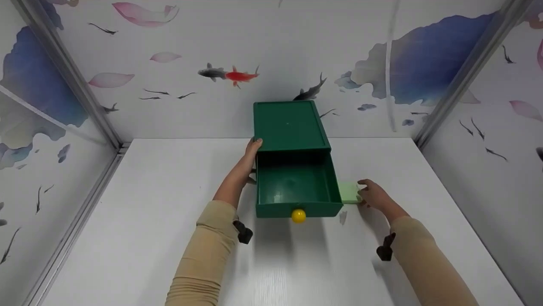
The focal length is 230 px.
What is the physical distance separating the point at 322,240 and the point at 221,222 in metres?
0.320

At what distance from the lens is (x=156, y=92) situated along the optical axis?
0.743 meters

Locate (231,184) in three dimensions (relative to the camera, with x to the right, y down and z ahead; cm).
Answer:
(-8.7, 6.7, 48.8)

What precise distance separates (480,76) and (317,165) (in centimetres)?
59.9

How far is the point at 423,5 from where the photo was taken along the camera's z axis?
59.6 cm

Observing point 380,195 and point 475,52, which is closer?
point 380,195

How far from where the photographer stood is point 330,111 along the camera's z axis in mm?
831

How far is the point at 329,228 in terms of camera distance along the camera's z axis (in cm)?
64.8

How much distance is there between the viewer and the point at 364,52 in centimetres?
68.7

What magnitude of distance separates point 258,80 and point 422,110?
60.4cm

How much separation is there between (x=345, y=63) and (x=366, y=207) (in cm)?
44.8

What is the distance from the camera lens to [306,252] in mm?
600

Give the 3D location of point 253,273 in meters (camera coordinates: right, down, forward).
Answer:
(-0.045, 0.298, 0.562)

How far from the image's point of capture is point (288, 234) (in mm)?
633

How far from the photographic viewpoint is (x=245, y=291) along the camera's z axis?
537 millimetres

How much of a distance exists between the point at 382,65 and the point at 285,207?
55.7cm

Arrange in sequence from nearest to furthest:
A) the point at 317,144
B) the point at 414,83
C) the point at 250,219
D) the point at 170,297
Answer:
the point at 170,297, the point at 317,144, the point at 250,219, the point at 414,83

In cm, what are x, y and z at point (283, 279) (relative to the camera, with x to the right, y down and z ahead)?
(2.8, 30.7, 55.4)

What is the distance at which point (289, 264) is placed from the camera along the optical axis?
1.901ft

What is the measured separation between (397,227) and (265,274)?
1.072 feet

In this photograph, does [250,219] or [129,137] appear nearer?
[250,219]

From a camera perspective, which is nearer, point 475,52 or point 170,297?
point 170,297

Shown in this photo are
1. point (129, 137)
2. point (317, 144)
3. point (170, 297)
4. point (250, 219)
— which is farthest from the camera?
point (129, 137)
